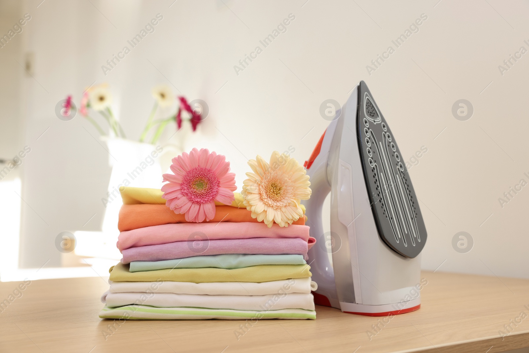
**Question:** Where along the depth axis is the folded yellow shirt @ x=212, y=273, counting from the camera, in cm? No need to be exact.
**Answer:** 56 cm

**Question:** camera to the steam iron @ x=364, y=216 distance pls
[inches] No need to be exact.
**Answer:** 23 in

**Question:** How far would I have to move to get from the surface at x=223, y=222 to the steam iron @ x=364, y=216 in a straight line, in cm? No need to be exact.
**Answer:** 17 cm

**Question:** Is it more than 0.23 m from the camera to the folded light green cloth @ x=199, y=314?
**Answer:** yes

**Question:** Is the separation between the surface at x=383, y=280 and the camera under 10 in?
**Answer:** no

